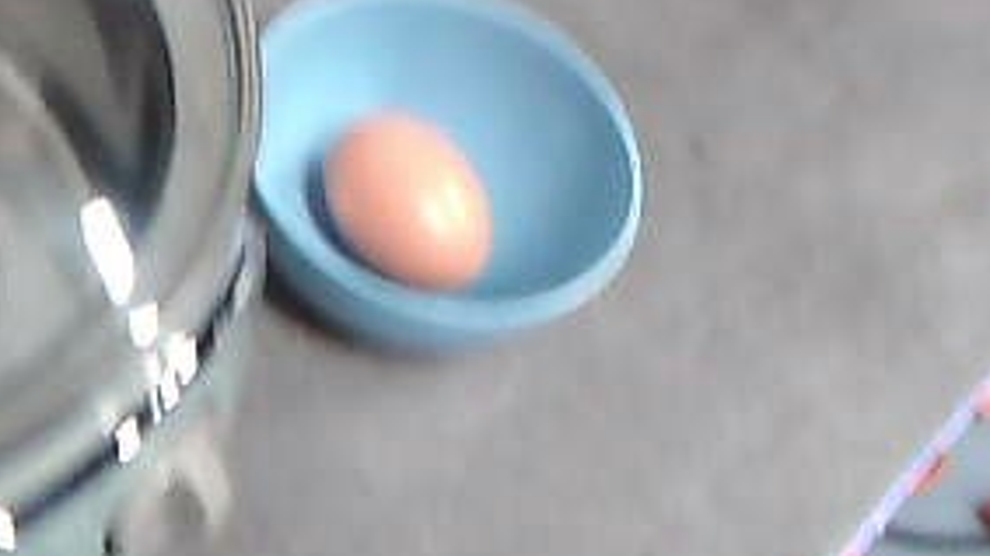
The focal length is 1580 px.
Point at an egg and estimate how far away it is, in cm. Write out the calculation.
Position in the image: (407, 204)
Opposite edges: (342, 136), (478, 272)
Span in the image = √((478 − 342)² + (272 − 136)²) = 192 px
Physical span ≈ 5.7 cm
Distance from the camera = focal length × physical span ÷ span in the image = 1580 × 5.7 ÷ 192 = 46.9 cm
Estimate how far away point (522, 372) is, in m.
0.485
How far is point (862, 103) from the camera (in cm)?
57.3
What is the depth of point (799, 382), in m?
0.508
